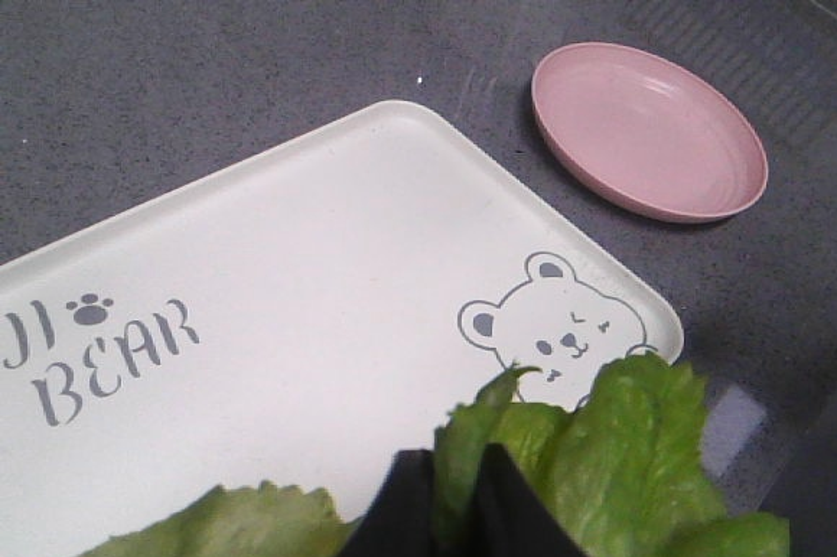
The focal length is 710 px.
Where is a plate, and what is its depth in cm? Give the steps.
Pixel: (629, 121)
Edge pixels: (533, 78), (762, 192)
Size in the image = sqrt((762 - 533)^2 + (192 - 78)^2) = 256 px
True size ≈ 19.5 cm
Depth = focal length * true size / size in the image = 710 * 19.5 / 256 = 54.1 cm
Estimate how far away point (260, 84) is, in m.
0.509
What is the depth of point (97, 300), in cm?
36.7
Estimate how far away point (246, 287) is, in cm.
39.5
